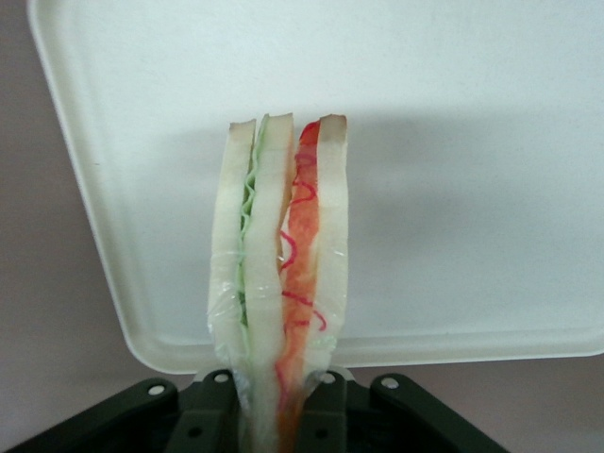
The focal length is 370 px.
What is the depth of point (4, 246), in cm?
25.1
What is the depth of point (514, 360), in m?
0.29
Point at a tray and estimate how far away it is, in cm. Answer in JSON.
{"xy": [470, 99], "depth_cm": 21.3}
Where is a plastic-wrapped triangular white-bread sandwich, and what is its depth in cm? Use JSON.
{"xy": [279, 235], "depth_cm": 12.2}
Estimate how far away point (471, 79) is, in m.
0.21
